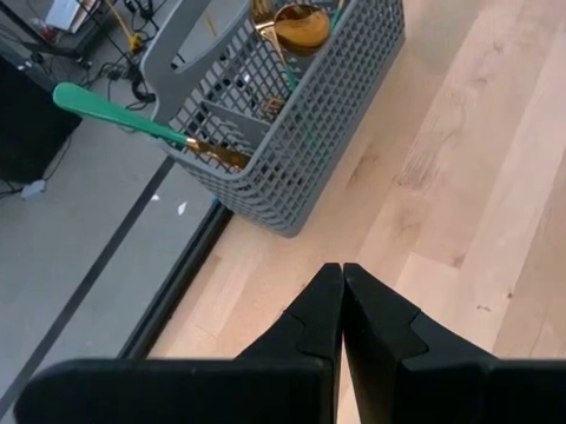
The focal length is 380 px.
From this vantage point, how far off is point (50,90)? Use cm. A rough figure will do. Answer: Looks like 212 centimeters.
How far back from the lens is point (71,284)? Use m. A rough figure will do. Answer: Depth: 1.71 meters.
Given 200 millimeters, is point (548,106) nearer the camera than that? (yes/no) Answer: no
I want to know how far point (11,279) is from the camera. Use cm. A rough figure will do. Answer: Approximately 187 centimeters.
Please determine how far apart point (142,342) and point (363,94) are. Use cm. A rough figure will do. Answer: That's roughly 37 centimeters.
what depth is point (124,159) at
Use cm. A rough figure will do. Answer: Somewhere near 195 centimeters.
